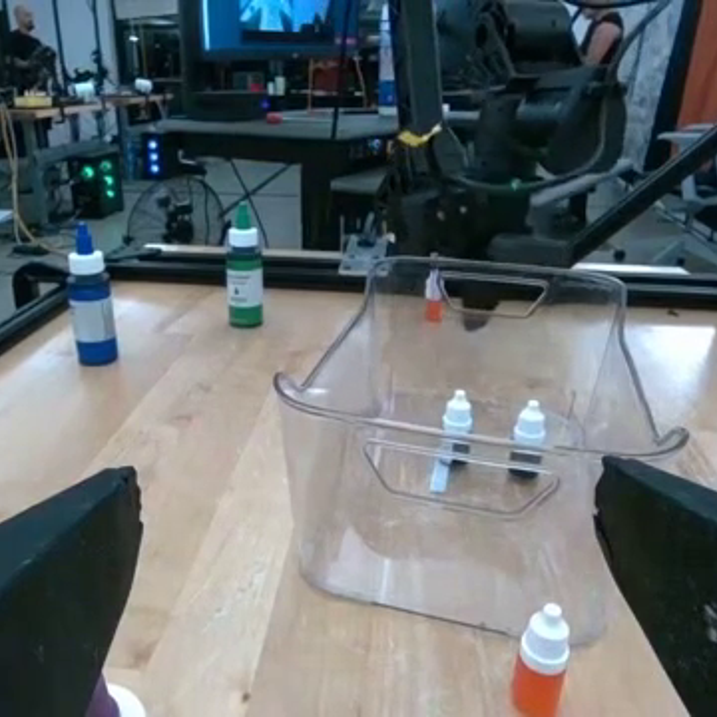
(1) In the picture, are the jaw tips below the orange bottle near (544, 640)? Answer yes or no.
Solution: No
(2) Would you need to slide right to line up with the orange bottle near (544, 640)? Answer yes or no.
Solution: Yes
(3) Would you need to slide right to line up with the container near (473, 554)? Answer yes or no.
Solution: Yes
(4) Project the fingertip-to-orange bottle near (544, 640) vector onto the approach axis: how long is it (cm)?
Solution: 8.9 cm
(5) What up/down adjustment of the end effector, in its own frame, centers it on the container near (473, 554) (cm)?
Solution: 11.8 cm down
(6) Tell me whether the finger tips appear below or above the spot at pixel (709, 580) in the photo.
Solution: Above
